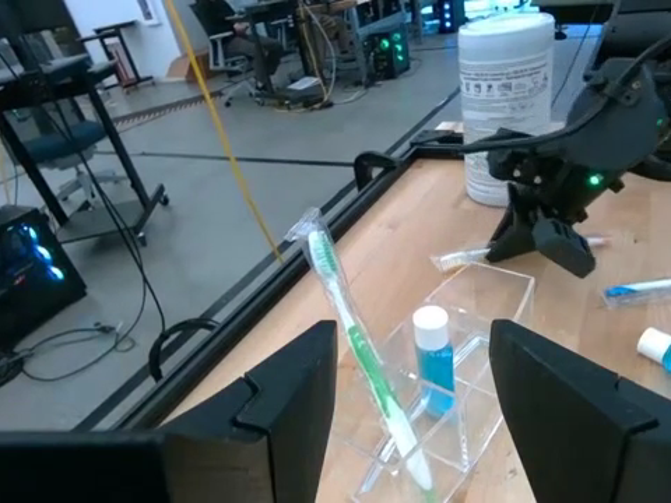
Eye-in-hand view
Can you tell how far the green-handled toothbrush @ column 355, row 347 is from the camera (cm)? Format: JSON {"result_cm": 28.3}
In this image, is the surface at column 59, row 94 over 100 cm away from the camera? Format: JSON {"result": true}
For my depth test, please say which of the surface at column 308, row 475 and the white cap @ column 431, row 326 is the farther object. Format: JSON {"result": "white cap @ column 431, row 326"}
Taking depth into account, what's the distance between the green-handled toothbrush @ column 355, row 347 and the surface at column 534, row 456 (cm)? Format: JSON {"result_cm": 20.5}
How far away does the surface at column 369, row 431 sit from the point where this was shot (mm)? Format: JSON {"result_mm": 336}
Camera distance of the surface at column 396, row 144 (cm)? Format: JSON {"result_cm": 312.7}
